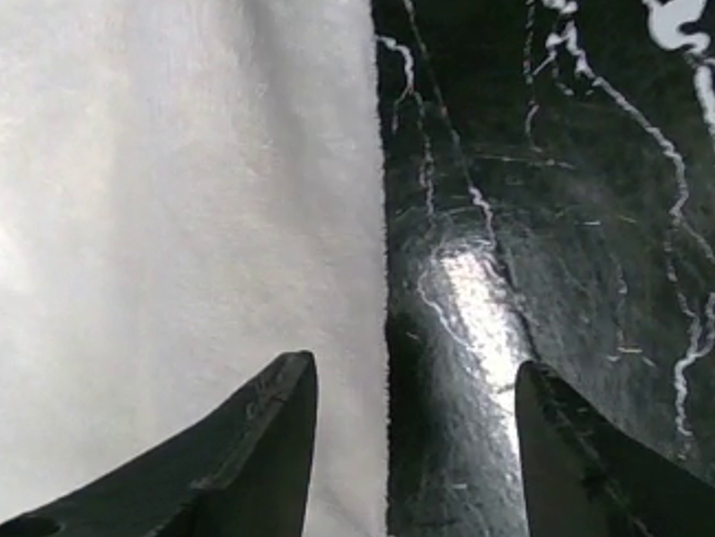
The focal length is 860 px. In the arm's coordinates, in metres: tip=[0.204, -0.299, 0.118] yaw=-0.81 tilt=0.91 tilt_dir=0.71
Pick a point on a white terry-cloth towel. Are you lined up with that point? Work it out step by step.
White terry-cloth towel: at (53, 157)
Spot straight below the gripper: (391, 358)
Error right in the picture ≈ -0.088 m
Error up in the picture ≈ 0.051 m
Picture right, in the arm's axes = (cos(yaw), sin(yaw)) = (cos(-0.81), sin(-0.81)) = (0.689, -0.724)
Picture up, in the arm's axes = (-sin(yaw), cos(yaw)) = (0.724, 0.689)
Move = error right × picture right + error up × picture up = -0.088 × (0.689, -0.724) + 0.051 × (0.724, 0.689) = (-0.024, 0.099) m
Target = tip + move = (0.204, -0.299) + (-0.024, 0.099) = (0.180, -0.200) m
Distance to move = √((-0.024)² + 0.099²) = 0.102 m
Lined up (within 0.02 m)? 0.102 ≥ 0.02, so no
